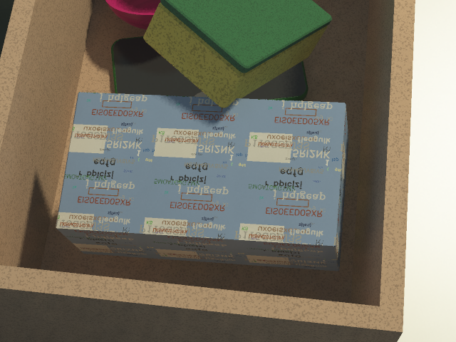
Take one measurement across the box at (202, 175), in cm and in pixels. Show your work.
Real span ≈ 11.1 cm
Edges: (196, 261), (208, 97)
Span in the image = √((208 - 196)² + (261 - 97)²) = 164 px
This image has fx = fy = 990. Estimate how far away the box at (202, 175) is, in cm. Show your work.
Depth = focal length · real span / span in the image = 990 · 11.1 / 164 = 67.0 cm
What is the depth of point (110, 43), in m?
0.831
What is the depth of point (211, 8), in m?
0.642
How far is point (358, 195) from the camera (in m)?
0.767
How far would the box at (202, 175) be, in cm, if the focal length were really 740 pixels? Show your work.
Depth = focal length · real span / span in the image = 740 · 11.1 / 164 = 50.1 cm
